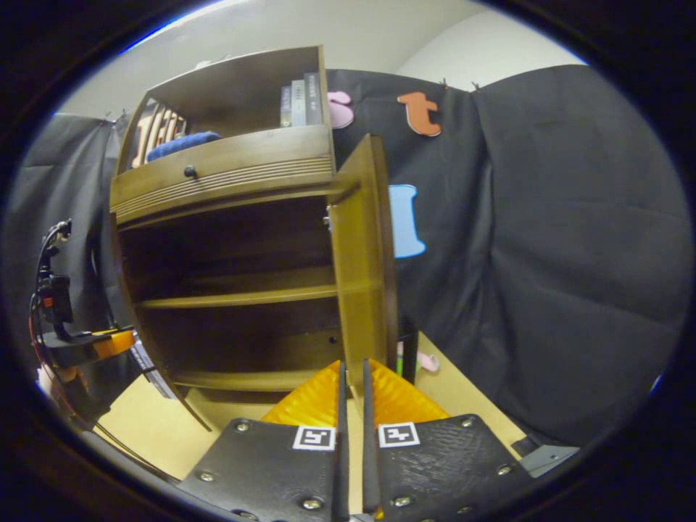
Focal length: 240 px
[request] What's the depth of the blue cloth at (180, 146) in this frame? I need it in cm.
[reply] 35.3 centimeters
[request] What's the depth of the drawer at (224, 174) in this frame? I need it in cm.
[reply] 36.1 centimeters
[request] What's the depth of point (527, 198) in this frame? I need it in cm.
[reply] 66.6 centimeters
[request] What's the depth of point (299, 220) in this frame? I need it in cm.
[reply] 69.0 centimeters
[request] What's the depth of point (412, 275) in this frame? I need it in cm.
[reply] 90.2 centimeters
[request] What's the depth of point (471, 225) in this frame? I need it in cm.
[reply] 88.7 centimeters
